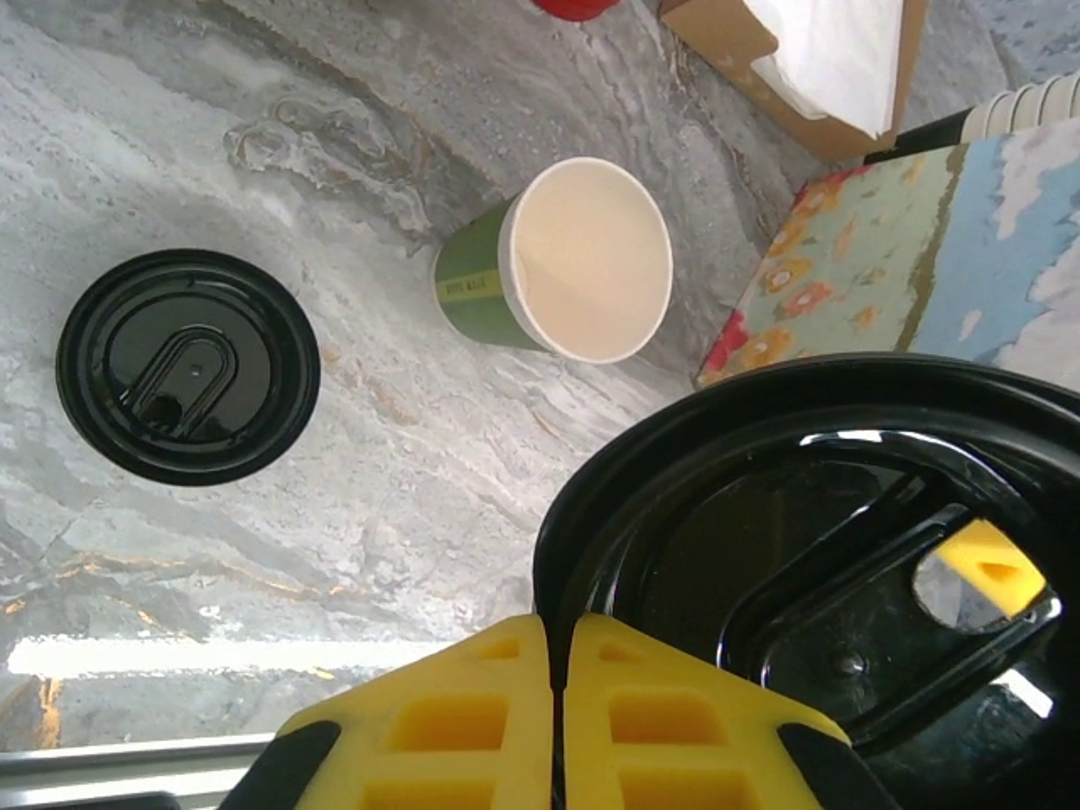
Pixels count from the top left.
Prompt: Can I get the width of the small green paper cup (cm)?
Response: 10.9 centimeters

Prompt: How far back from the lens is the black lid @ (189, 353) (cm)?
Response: 26.2 centimeters

